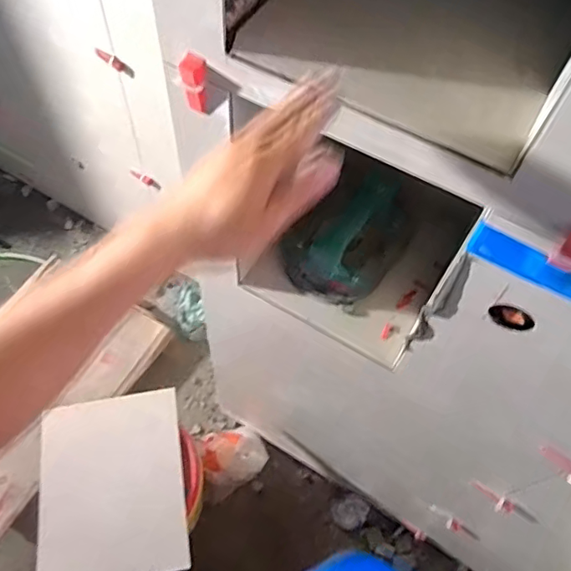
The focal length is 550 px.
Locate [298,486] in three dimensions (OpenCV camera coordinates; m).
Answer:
(0.033, 0.511, 1.414)

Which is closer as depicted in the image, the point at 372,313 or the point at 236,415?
the point at 372,313

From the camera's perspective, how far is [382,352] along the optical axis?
820mm

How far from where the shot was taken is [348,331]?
2.746 feet

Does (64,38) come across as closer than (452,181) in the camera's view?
No

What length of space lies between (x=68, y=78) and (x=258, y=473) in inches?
50.46

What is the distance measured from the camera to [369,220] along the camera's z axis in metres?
0.845

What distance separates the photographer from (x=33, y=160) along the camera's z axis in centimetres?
179.9

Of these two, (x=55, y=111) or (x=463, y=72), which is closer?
(x=463, y=72)

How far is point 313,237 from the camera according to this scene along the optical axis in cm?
83.3

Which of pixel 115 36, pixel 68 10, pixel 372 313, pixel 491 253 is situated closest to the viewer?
pixel 491 253

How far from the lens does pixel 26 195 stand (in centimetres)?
189.3

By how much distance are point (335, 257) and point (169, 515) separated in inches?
26.54

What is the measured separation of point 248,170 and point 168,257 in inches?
3.19

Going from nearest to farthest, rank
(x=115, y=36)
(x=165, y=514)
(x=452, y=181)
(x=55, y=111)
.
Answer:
(x=452, y=181)
(x=115, y=36)
(x=165, y=514)
(x=55, y=111)

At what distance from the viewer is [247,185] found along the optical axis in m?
0.357

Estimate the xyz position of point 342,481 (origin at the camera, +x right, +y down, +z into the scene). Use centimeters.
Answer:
(14.1, 48.8, 138.8)

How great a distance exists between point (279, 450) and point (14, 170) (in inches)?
51.65

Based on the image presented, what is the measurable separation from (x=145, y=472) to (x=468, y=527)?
723 millimetres

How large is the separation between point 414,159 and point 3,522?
4.661ft

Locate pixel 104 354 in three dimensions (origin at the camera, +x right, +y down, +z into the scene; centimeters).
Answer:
(-53.5, 20.5, 160.9)

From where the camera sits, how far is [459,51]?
506 millimetres

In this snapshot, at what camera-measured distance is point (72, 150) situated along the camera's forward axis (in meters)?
1.772
